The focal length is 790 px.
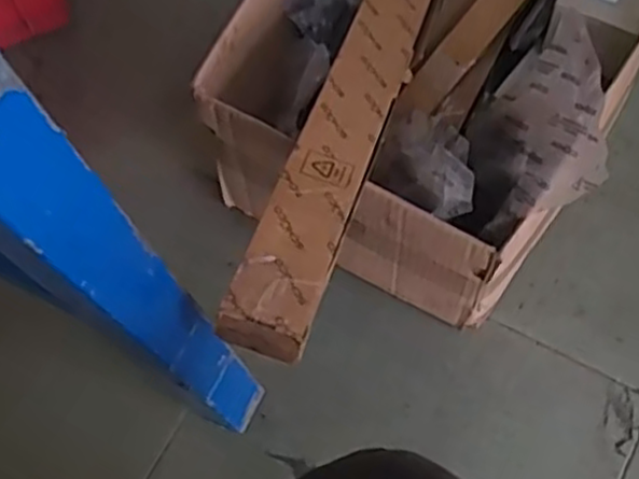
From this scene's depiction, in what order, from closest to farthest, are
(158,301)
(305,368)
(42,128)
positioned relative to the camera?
(42,128) → (158,301) → (305,368)

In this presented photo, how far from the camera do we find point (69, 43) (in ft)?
3.168

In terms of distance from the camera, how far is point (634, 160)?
86.0cm

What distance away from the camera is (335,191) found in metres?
0.605

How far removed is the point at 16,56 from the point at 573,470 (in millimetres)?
762

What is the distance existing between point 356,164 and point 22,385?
0.506 metres

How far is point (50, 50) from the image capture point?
972 mm

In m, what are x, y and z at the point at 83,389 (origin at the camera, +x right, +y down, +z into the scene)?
(-0.280, 0.180, 0.952)

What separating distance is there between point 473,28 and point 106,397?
605mm

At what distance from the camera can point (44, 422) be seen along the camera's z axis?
0.934 m

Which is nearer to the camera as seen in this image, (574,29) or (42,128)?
(42,128)

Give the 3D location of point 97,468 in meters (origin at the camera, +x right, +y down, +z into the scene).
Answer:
(-0.276, 0.286, 0.985)

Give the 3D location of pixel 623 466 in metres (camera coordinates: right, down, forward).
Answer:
(0.295, 0.220, 0.732)

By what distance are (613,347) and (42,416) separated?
2.121 feet

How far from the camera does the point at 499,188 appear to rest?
669 mm

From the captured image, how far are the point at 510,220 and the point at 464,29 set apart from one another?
0.223m

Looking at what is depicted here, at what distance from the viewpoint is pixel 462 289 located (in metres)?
0.718

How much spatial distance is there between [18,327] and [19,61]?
309 mm

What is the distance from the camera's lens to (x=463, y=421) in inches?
29.96

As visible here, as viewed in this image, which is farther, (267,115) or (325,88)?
(267,115)

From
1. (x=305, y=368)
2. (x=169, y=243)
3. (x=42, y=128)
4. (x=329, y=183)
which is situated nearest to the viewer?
(x=42, y=128)

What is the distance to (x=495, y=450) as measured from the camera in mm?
746

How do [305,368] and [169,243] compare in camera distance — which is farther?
[169,243]
